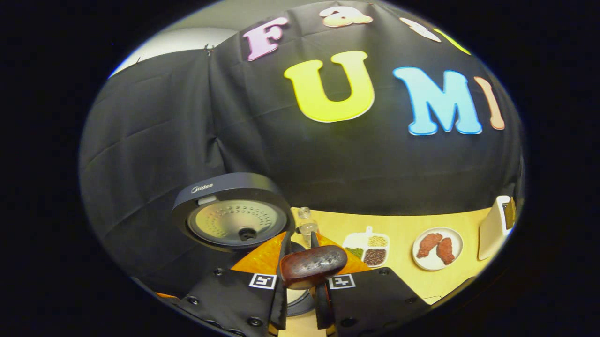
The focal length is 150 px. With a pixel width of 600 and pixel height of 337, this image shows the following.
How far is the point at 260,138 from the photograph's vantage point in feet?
2.466

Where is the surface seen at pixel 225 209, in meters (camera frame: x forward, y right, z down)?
(0.244, -0.140, 0.080)

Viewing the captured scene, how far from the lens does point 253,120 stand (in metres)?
0.724

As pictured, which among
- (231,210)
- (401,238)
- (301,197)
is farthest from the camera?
(301,197)

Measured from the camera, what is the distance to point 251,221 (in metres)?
0.294

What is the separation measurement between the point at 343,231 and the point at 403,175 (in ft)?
1.078

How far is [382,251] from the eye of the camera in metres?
0.347

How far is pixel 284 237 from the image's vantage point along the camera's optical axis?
0.131m

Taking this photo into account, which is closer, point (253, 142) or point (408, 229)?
point (408, 229)

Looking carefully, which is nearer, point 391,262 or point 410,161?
point 391,262

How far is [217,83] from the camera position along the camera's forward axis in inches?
27.74

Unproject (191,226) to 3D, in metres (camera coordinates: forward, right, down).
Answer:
(0.220, -0.222, 0.127)

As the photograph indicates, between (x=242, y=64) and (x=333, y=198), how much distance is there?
3.126 ft

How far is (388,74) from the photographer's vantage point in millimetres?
335

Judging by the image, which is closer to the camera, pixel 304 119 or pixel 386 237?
pixel 386 237

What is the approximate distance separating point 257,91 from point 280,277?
0.777 metres

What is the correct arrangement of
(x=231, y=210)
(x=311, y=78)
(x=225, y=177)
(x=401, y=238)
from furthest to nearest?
(x=311, y=78)
(x=401, y=238)
(x=231, y=210)
(x=225, y=177)

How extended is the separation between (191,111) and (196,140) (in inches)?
10.24

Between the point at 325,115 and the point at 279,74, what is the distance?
12.85 inches

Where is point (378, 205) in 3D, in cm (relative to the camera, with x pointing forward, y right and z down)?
(54.9, 31.7, 16.2)

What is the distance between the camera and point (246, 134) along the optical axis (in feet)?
2.562

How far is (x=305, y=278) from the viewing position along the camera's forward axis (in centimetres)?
6.2

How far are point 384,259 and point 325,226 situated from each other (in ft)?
0.947
